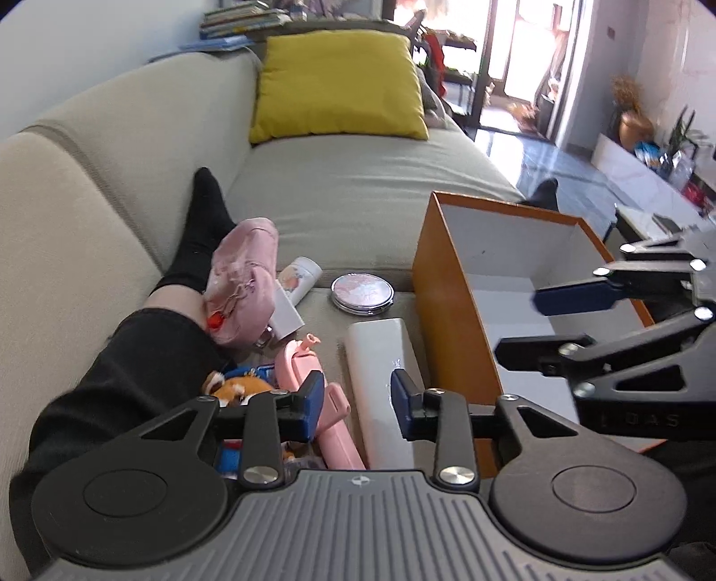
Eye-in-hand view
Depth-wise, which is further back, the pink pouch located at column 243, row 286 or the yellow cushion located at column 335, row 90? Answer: The yellow cushion lies farther out.
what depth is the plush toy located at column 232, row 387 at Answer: Estimated at 21.8 centimeters.
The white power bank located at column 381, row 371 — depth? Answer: 27.4 centimeters, roughly.
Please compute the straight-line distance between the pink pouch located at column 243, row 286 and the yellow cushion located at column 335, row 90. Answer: 71.4 centimeters
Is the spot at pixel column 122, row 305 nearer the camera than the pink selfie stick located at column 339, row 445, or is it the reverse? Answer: Pretty sure it's the pink selfie stick located at column 339, row 445.
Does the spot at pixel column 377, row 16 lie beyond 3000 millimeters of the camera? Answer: no
